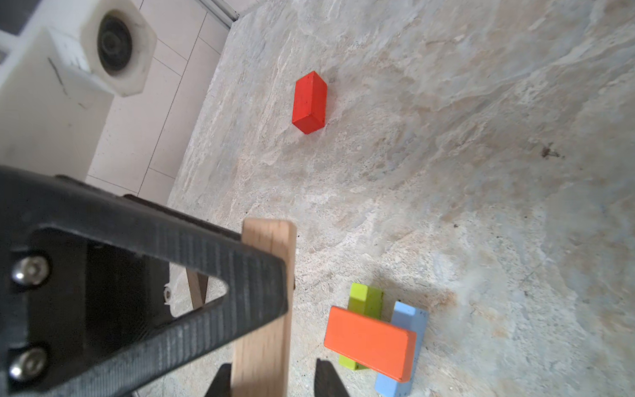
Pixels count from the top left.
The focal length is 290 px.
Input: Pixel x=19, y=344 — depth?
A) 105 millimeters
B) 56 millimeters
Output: B) 56 millimeters
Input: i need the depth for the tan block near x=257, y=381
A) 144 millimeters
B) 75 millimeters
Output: B) 75 millimeters
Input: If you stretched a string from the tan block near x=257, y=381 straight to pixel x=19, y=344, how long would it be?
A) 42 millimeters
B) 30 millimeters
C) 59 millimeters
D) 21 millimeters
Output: C) 59 millimeters
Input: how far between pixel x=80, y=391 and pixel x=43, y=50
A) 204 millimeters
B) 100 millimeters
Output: B) 100 millimeters
